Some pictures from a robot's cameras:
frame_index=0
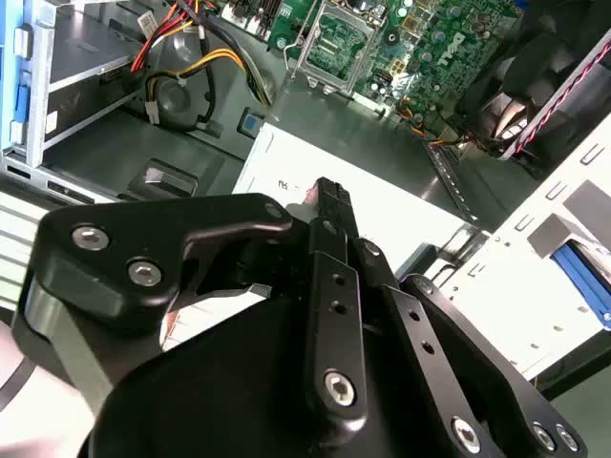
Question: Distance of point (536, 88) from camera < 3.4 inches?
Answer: No

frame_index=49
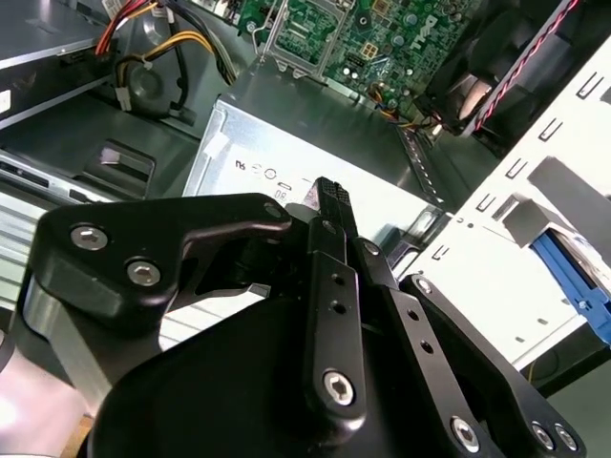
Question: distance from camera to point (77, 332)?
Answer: 2.6 inches

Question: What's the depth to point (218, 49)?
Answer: 11.6 inches

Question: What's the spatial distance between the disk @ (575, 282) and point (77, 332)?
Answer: 14.0 inches

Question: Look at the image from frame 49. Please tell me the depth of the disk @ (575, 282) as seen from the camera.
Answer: 12.0 inches

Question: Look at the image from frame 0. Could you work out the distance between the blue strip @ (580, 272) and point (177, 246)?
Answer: 14.7 inches

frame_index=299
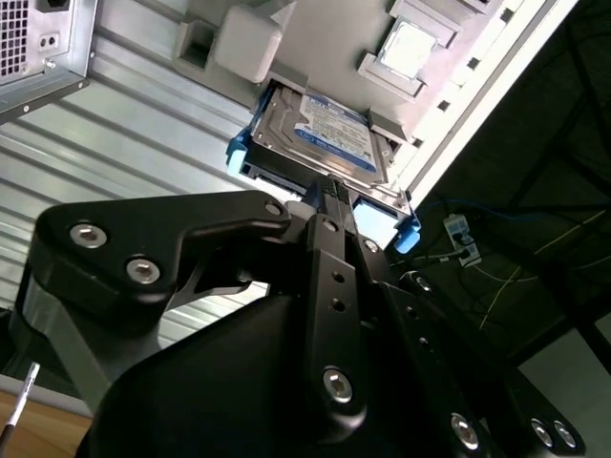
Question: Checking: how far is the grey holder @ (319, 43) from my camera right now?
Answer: 12.0 inches

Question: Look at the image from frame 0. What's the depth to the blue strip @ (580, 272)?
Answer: 13.1 inches

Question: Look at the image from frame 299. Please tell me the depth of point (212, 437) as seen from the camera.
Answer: 2.2 inches

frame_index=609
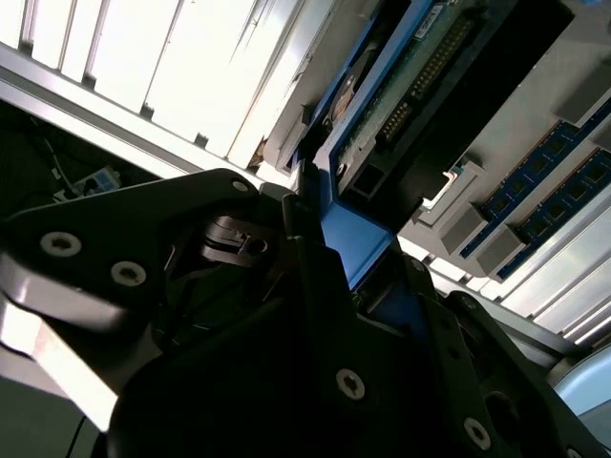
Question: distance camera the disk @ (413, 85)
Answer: 4.3 inches

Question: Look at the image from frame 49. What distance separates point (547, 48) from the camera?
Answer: 6.5 inches

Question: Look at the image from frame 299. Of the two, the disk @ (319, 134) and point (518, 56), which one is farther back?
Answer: Point (518, 56)

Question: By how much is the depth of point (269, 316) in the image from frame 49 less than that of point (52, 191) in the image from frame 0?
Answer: 5.2 inches

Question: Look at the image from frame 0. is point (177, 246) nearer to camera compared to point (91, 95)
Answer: Yes

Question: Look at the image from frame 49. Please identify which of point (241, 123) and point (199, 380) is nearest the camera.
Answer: Point (199, 380)

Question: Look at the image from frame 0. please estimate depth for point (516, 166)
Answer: 9.1 inches

